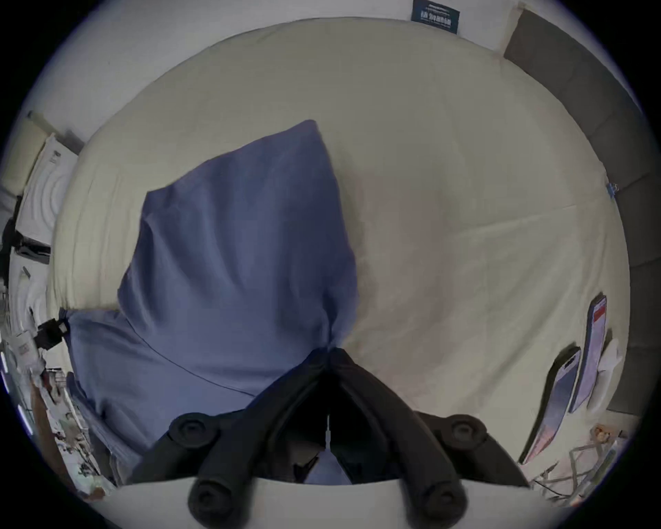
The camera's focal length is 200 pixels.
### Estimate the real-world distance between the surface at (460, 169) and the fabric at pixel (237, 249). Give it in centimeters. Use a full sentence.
The surface at (460, 169) and the fabric at pixel (237, 249) are 18.9 centimeters apart.

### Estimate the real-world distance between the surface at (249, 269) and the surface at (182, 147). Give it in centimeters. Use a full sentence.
The surface at (249, 269) and the surface at (182, 147) are 15.4 centimeters apart.

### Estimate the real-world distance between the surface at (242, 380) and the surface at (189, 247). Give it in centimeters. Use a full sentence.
The surface at (242, 380) and the surface at (189, 247) are 11.9 centimeters apart.

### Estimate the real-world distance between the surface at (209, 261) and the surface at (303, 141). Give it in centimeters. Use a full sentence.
The surface at (209, 261) and the surface at (303, 141) are 12.1 centimeters apart.

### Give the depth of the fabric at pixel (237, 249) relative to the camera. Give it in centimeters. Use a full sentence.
The z-distance from the camera to the fabric at pixel (237, 249) is 13.8 centimeters.

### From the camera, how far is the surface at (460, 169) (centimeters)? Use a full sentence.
The surface at (460, 169) has a depth from the camera of 12.4 centimeters.

